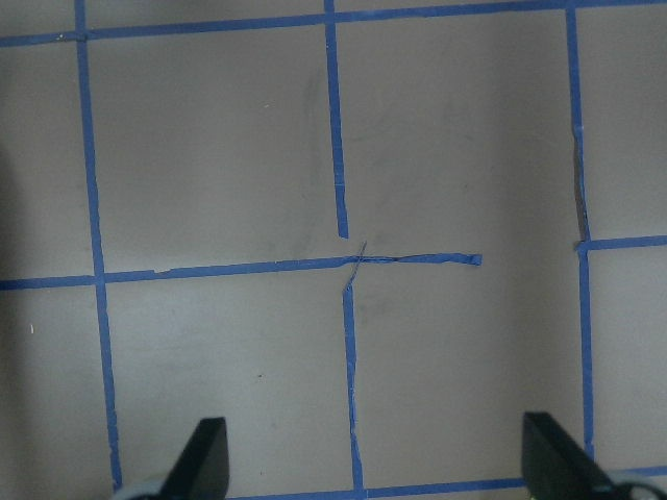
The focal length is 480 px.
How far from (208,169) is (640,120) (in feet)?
1.414

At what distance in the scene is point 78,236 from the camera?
480 mm

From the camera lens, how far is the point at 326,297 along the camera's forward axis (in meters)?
0.486

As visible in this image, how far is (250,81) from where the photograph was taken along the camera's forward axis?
1.555 ft

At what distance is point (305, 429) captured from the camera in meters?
0.492

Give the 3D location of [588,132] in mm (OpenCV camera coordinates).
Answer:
(252, -118, 480)

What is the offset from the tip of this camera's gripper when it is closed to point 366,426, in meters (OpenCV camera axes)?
(0.020, 0.120, 0.332)

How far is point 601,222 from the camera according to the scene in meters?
0.484

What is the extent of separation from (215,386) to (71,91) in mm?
325

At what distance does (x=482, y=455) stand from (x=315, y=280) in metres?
0.248

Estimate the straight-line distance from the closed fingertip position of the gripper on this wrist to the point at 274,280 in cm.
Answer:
33.3

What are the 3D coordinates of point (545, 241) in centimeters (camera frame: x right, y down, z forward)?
(21.1, -1.1, 48.5)

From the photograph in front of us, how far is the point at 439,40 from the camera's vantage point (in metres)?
0.474

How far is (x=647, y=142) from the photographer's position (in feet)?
1.576

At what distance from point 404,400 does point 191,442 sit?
39.1 centimetres

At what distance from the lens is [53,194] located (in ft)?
1.567

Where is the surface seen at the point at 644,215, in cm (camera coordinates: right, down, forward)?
(31.1, -3.7, 48.4)

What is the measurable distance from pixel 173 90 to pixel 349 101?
0.567 ft

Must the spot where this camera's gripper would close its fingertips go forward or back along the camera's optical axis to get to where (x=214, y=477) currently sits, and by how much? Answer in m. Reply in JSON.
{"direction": "back", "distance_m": 0.029}

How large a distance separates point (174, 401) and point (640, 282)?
48.6 centimetres

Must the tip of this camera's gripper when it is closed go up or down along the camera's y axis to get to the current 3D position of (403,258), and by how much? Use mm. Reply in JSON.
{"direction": "up", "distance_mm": 51}

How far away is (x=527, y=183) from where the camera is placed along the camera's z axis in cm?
48.2
